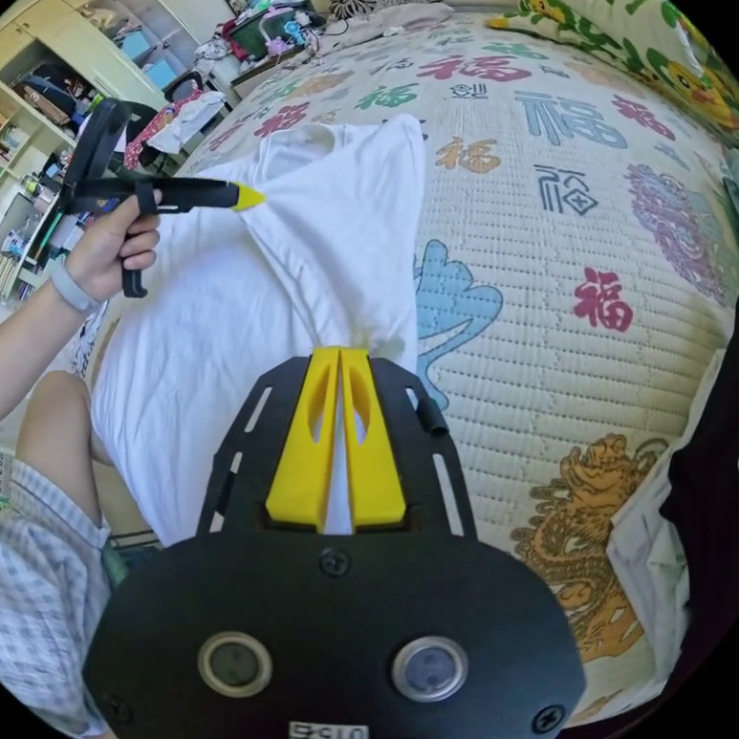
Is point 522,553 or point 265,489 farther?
point 522,553

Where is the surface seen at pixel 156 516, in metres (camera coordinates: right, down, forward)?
(-0.257, 0.189, 0.237)

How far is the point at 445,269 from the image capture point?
0.22 m

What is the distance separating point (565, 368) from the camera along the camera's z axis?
0.17 meters

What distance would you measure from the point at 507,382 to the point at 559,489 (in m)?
0.08

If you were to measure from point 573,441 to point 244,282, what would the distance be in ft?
1.19

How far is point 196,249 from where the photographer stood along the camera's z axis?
368 mm

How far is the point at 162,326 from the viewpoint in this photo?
1.105 ft

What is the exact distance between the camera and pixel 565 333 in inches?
6.84

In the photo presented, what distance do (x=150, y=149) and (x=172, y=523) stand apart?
1765mm

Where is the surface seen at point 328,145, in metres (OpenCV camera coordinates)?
(-0.054, -0.340, 0.321)

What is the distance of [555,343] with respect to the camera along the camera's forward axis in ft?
0.57

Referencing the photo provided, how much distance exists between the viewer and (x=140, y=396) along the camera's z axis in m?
0.30

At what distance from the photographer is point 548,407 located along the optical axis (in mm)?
167

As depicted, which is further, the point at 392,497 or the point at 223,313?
the point at 223,313

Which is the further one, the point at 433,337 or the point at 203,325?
the point at 203,325

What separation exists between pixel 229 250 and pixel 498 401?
378mm

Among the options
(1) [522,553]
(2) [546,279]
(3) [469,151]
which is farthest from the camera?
(3) [469,151]

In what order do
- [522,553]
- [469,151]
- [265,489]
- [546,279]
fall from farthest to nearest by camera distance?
1. [469,151]
2. [546,279]
3. [522,553]
4. [265,489]

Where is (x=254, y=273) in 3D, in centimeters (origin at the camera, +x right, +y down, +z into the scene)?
(-13.8, -11.6, 29.3)

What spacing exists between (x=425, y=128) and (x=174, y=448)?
1.728ft

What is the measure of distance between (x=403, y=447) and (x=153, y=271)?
60.1cm

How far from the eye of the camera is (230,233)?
0.34 m
